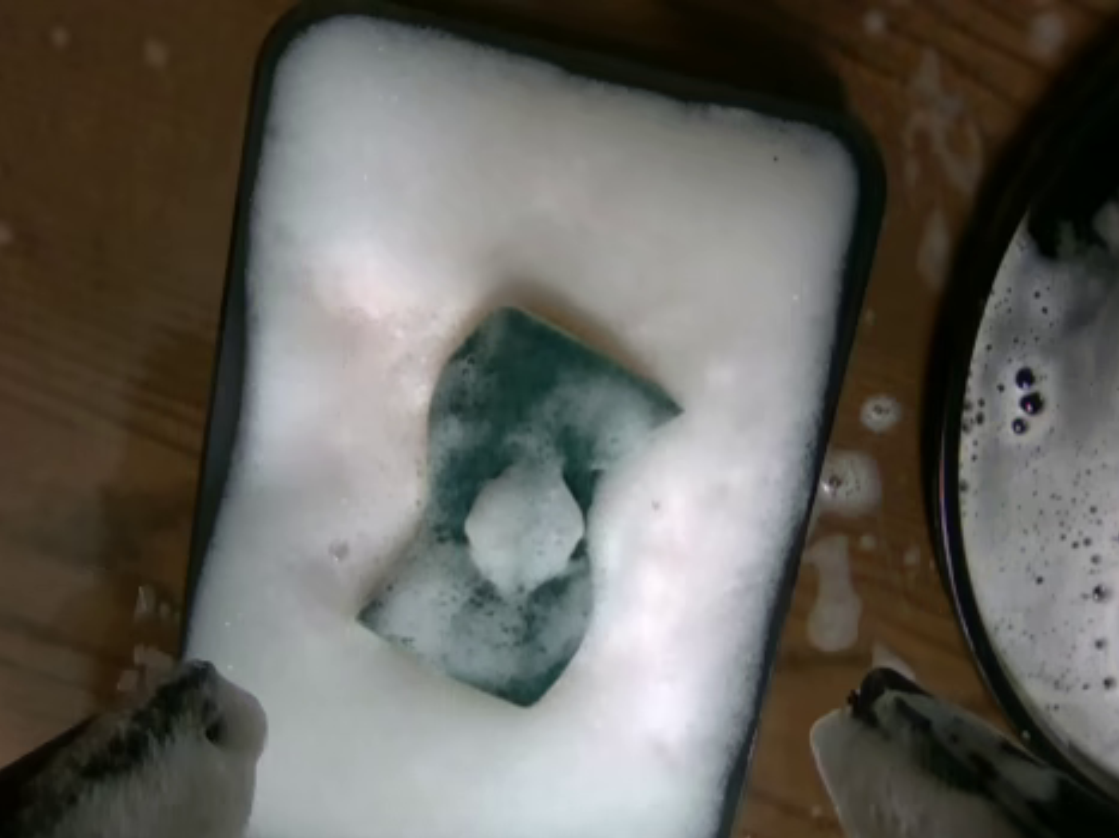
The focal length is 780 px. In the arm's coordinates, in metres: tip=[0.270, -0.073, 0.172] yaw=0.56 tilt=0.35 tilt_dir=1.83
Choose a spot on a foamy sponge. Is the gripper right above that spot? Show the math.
Foamy sponge: pixel (545, 410)
Spot straight below the gripper: (485, 480)
Offset right in the image ≈ 0.018 m
Offset up in the image ≈ 0.022 m
Image right, in the arm's axes = (cos(yaw), sin(yaw)) = (cos(0.56), sin(0.56)) = (0.847, 0.531)
Image up, in the arm's axes = (-sin(yaw), cos(yaw)) = (-0.531, 0.847)
Move = offset right · image right + offset up · image up = 0.018 · (0.847, 0.531) + 0.022 · (-0.531, 0.847) = (0.004, 0.028) m
New position = tip + move = (0.270, -0.073) + (0.004, 0.028) = (0.274, -0.045) m
Length of the move = √(0.004² + 0.028²) = 0.028 m
Lined up (within 0.02 m)? 0.028 ≥ 0.02, so no
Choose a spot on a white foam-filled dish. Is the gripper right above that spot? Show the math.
White foam-filled dish: pixel (480, 180)
Spot straight below the gripper: (485, 480)
Offset right in the image ≈ -0.001 m
Offset up in the image ≈ 0.090 m
Image right, in the arm's axes = (cos(yaw), sin(yaw)) = (cos(0.56), sin(0.56)) = (0.847, 0.531)
Image up, in the arm's axes = (-sin(yaw), cos(yaw)) = (-0.531, 0.847)
Move = offset right · image right + offset up · image up = -0.001 · (0.847, 0.531) + 0.090 · (-0.531, 0.847) = (-0.049, 0.076) m
New position = tip + move = (0.270, -0.073) + (-0.049, 0.076) = (0.221, 0.003) m
Length of the move = √((-0.049)² + 0.076²) = 0.090 m
Lined up (within 0.02 m)? 0.090 ≥ 0.02, so no
